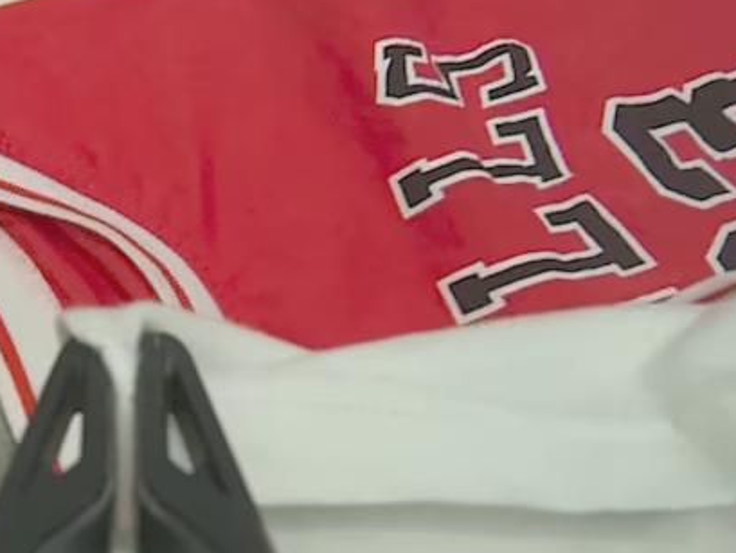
Between the jersey at x=564, y=20 and the surface at x=729, y=544, the one lying at greater depth is the jersey at x=564, y=20.
The depth of the surface at x=180, y=276 is 212 mm.
The surface at x=513, y=528 appears at a camera distance of 131 mm.
The depth of the surface at x=670, y=544 is 138 mm.
The camera's distance to the surface at x=189, y=213 comes out to 227 mm.
From the camera's viewpoint, the farther of the surface at x=78, y=283 and the surface at x=423, y=182 is the surface at x=423, y=182.
